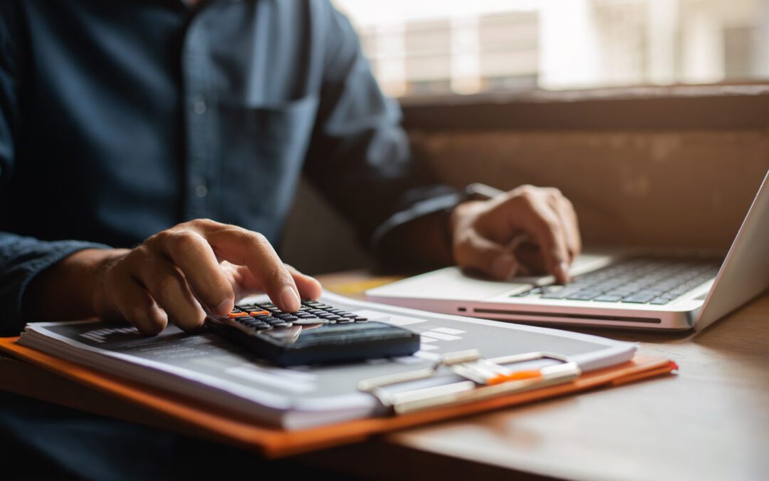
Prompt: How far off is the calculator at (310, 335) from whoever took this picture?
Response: 58.8 centimeters

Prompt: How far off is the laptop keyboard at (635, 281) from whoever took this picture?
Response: 81.9 centimeters

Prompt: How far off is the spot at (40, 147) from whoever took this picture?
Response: 99.9 centimeters

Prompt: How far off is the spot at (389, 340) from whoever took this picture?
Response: 58.8 centimeters

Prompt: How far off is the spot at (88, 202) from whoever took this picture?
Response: 100.7 centimeters

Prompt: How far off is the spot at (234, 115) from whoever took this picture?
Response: 111.5 centimeters

